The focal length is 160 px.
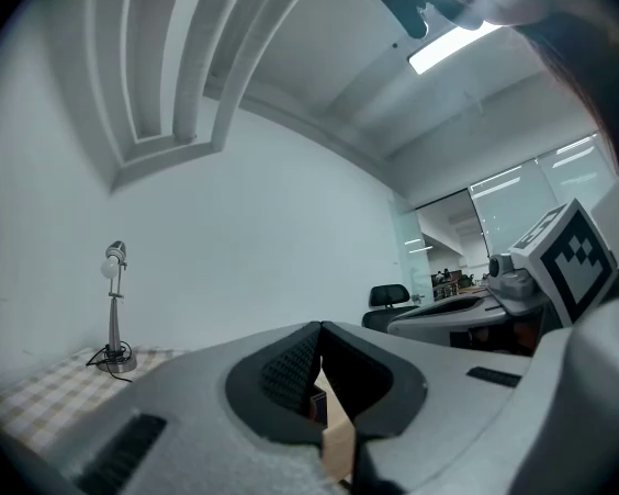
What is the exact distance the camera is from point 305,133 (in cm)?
164.8

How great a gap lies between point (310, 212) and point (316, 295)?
0.59 meters

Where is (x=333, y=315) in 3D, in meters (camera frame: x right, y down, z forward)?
(0.157, 0.465, 1.074)

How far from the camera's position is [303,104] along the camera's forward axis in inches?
69.53

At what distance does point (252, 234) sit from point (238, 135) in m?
0.75

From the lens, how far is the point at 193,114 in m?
0.63

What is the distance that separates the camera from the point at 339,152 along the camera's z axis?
6.377 ft

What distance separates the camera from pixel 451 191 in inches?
76.55

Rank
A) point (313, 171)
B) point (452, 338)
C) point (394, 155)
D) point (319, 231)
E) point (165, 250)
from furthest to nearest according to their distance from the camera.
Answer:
point (394, 155)
point (313, 171)
point (319, 231)
point (165, 250)
point (452, 338)

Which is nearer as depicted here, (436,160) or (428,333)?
(428,333)

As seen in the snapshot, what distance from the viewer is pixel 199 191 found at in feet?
2.58

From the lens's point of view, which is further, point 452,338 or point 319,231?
point 319,231

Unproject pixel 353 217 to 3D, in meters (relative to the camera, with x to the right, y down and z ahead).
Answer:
(0.409, -0.274, 1.474)

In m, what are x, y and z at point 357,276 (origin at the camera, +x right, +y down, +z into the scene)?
(0.387, 0.235, 1.303)

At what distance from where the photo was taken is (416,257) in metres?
2.04

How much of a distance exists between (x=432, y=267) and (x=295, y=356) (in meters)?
5.59

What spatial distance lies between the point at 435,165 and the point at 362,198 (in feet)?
5.68

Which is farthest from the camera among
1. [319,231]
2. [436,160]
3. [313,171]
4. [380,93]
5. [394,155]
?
[394,155]

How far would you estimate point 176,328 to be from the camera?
58.8cm

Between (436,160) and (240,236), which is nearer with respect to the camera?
(240,236)

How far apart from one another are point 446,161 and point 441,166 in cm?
10.1

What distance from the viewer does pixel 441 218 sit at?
3.20 meters

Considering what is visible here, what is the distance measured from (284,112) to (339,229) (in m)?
1.51
